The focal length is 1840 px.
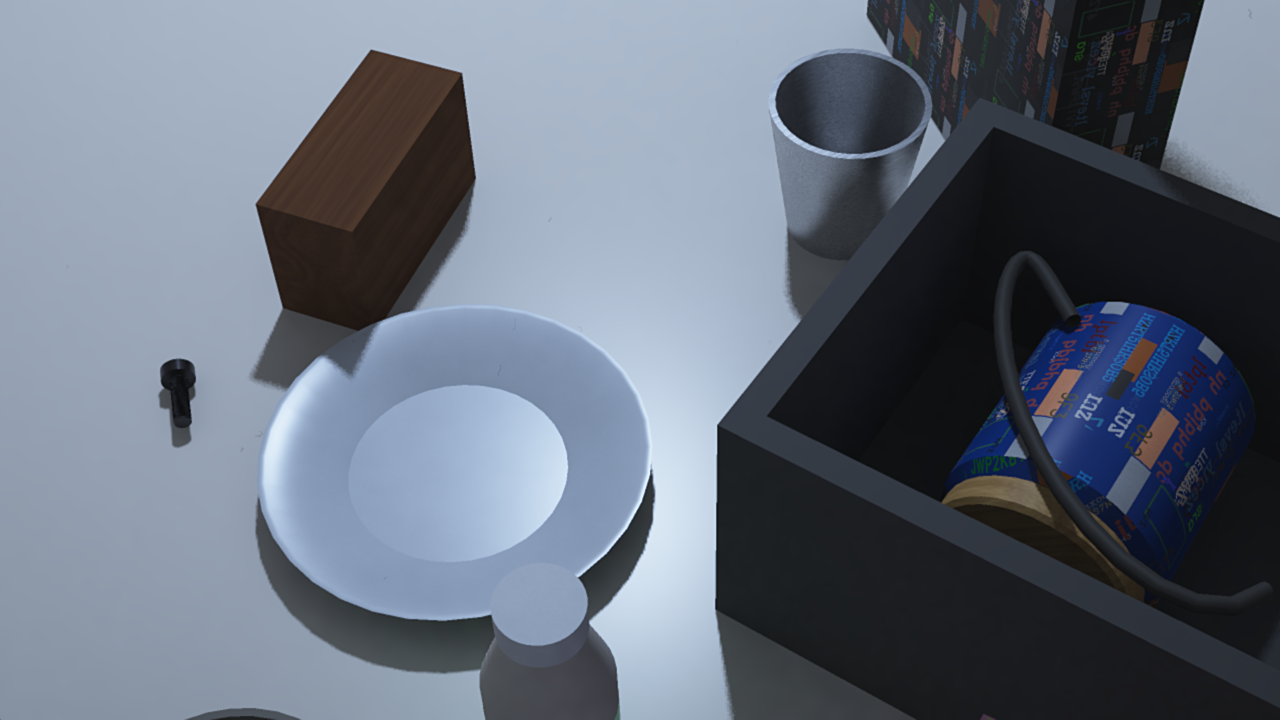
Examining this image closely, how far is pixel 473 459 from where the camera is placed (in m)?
0.781

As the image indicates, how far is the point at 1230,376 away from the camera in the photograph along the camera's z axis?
0.702m

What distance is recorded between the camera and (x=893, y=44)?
3.081 ft

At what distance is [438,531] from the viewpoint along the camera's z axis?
29.84 inches

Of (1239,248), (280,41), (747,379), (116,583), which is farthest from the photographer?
(280,41)

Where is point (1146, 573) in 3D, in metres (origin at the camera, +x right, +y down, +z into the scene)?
(0.169, 0.071, 0.613)

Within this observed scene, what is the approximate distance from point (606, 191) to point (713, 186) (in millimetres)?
52

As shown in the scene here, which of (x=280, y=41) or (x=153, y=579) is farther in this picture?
(x=280, y=41)

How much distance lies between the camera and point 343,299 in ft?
2.693

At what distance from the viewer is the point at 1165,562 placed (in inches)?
26.35

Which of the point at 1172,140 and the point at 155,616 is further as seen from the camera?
the point at 1172,140

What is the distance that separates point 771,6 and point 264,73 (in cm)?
26.7

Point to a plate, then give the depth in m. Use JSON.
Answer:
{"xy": [452, 458], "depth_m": 0.782}

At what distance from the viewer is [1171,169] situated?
0.888 meters

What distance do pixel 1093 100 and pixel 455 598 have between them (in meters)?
0.339

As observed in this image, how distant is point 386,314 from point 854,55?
243 millimetres

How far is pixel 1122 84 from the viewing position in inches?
30.64

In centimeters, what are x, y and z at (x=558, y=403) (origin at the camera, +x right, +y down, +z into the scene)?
(-3.5, 1.9, 79.6)
